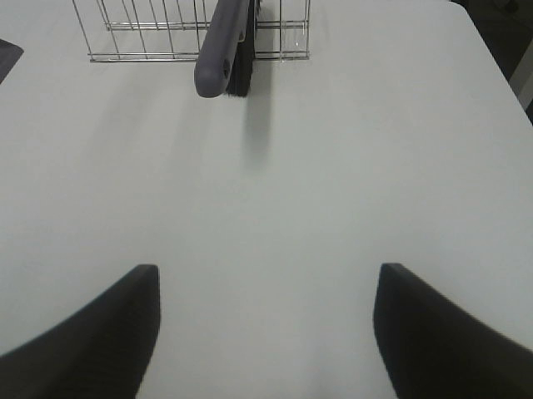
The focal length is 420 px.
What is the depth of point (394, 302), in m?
0.106
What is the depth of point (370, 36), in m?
0.600
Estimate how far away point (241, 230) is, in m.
0.397
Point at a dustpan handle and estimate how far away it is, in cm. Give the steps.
Pixel: (213, 66)
Edge pixels: (204, 41), (235, 52)
Size in the image = sqrt((235 - 204)**2 + (52 - 41)**2) = 33 px
Actual size ~ 2.9 cm
Depth = focal length * actual size / size in the image = 420 * 2.9 / 33 = 36.9 cm
